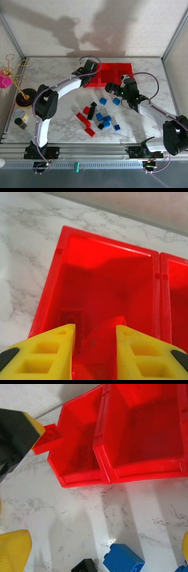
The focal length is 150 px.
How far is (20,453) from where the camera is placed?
182 mm

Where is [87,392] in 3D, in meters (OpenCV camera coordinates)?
(-0.013, -0.167, 0.304)

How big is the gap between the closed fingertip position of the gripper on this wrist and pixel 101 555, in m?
0.177

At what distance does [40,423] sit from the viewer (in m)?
0.589

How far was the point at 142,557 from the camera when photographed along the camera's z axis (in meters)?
0.207

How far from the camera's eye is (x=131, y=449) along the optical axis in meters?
0.280

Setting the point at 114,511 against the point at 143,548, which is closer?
the point at 143,548

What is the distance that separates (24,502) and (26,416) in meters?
0.316

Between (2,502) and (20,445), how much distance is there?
0.438 meters

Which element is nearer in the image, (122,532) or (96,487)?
(122,532)

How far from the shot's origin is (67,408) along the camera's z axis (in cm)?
34.1

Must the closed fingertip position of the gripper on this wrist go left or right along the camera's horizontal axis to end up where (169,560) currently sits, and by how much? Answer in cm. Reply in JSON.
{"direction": "right", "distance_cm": 8.7}

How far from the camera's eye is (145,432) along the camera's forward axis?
0.907 ft

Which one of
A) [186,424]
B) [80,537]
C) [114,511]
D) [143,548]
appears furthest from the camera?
[80,537]

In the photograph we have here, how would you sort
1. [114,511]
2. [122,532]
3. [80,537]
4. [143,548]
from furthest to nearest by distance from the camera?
1. [80,537]
2. [114,511]
3. [122,532]
4. [143,548]

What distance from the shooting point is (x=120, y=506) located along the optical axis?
0.843 feet

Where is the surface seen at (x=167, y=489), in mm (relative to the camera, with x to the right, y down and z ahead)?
(108, 16, 219)

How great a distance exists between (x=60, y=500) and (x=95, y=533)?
0.129m

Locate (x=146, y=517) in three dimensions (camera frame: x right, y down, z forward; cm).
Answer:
(7.8, 5.9, 22.3)

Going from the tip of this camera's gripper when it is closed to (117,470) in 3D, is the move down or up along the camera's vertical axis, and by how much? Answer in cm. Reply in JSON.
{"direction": "up", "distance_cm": 4.8}

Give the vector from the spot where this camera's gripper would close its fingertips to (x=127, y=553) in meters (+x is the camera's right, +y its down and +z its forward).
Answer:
(0.035, 0.062, 0.104)

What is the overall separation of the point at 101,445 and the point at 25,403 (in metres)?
0.497

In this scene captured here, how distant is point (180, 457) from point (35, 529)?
13.73 inches

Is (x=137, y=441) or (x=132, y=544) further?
(x=137, y=441)

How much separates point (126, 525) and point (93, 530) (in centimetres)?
6.4

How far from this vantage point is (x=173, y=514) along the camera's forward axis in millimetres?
202

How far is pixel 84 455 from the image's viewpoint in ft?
1.072
